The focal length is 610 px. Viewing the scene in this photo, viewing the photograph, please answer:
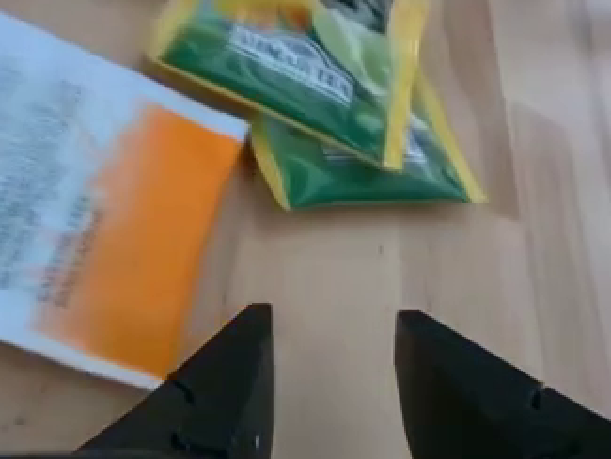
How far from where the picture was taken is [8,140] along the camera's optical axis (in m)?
0.111

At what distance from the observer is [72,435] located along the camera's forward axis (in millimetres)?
100

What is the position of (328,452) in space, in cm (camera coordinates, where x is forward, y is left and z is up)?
(12.0, -0.4, -4.4)

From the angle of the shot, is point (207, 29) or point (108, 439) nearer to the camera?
point (108, 439)

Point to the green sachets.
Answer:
(311, 63)

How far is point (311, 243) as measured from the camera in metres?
0.139

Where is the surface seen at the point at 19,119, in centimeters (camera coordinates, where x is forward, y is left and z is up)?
(11.4, 5.5, 2.1)

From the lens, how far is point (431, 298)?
0.150m

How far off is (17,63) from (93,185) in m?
0.030

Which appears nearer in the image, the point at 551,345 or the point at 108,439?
the point at 108,439

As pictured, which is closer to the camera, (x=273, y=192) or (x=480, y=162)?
(x=273, y=192)

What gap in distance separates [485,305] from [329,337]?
0.049 m

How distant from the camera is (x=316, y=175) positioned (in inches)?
5.54

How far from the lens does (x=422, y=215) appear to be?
6.32 inches

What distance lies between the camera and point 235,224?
13.2 cm

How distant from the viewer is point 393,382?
13.5 cm

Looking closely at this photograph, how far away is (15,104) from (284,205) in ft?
0.191

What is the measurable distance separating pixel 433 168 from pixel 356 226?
28 mm
